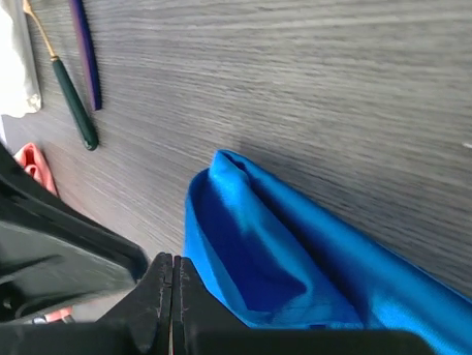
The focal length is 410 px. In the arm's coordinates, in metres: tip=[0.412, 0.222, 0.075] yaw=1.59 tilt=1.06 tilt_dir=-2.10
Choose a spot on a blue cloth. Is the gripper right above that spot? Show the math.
Blue cloth: pixel (289, 267)
Going straight down, the gripper lands at: (226, 246)
Gap right in the picture ≈ 0.023 m
Gap up in the picture ≈ -0.001 m
Picture right, in the arm's axes = (cos(yaw), sin(yaw)) = (cos(1.59), sin(1.59)) = (-0.019, 1.000)
Picture up, in the arm's axes = (-sin(yaw), cos(yaw)) = (-1.000, -0.019)
Move = gap right × picture right + gap up × picture up = 0.023 × (-0.019, 1.000) + (-0.001) × (-1.000, -0.019) = (0.001, 0.023) m
Target = tip + move = (0.412, 0.222) + (0.001, 0.023) = (0.413, 0.245) m
Length of the move = √(0.001² + 0.023²) = 0.023 m
Lined up (within 0.02 m)? 0.023 ≥ 0.02, so no
